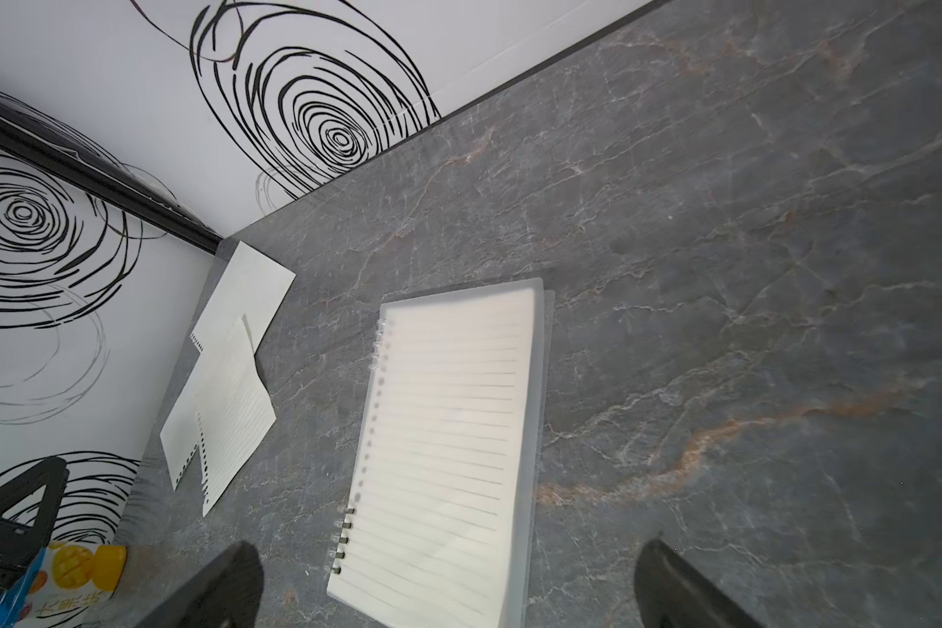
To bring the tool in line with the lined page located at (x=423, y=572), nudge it left.
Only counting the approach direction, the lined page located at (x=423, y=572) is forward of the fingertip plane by 10cm.
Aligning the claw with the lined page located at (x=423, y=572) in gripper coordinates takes 2cm to the left and 15cm down.
